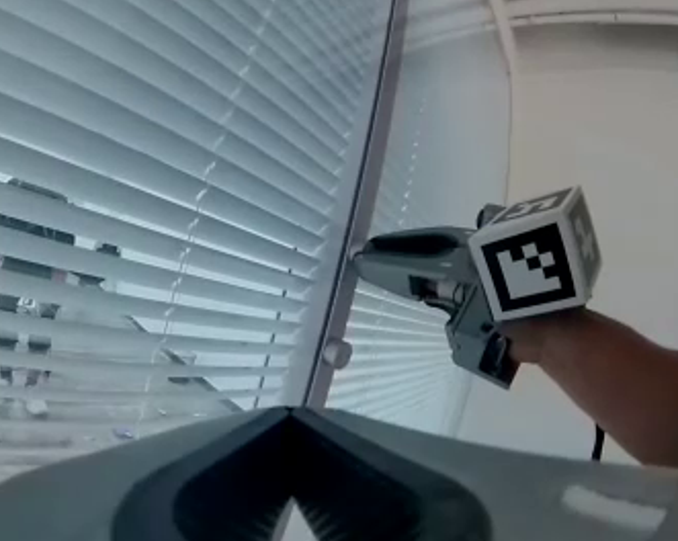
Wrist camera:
**Which one's nearer, the surface at (416, 189) or the surface at (388, 130)?
1: the surface at (416, 189) 2: the surface at (388, 130)**
2: the surface at (388, 130)

**How do the surface at (478, 408) and the surface at (197, 322) compare, which is closer to the camera?
1: the surface at (197, 322) 2: the surface at (478, 408)**
1: the surface at (197, 322)

**Guess how far the surface at (369, 406) is from the lens.
1: 76 mm 2: 523 mm 3: 145 mm 4: 275 mm**
2: 523 mm

